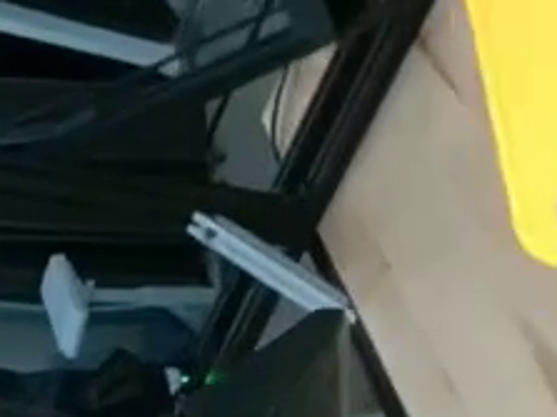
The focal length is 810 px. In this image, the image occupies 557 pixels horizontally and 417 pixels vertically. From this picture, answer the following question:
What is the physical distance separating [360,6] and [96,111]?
15.93 inches

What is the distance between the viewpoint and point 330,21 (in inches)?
9.04

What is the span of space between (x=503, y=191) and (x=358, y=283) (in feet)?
0.566

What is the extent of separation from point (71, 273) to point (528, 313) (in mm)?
1289

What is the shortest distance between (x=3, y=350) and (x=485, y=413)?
1558mm

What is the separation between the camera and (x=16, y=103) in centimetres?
335.9

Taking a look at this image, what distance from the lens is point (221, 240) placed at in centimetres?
66.5

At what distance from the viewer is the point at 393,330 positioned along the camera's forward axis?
58.4cm

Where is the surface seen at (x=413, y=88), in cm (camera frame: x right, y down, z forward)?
(10.4, -9.1, 61.2)

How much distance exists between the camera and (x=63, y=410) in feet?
2.500

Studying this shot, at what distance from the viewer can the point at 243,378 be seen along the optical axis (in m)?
0.085

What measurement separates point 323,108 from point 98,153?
0.187m

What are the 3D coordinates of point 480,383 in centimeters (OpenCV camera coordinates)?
(12.6, 10.9, 49.1)

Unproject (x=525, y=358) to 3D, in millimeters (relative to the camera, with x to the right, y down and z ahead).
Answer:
(145, 88, 459)

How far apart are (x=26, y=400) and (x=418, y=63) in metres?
0.447

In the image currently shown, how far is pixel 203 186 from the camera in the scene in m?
0.665

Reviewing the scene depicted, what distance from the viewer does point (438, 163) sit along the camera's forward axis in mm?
566

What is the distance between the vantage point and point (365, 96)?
0.649 m
